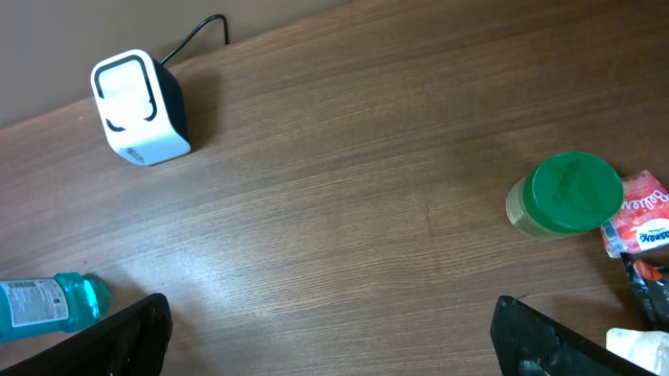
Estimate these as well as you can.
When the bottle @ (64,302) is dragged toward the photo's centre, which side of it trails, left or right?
left
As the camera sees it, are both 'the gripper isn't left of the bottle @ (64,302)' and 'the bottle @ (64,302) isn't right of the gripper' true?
yes
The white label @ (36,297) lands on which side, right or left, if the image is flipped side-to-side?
right
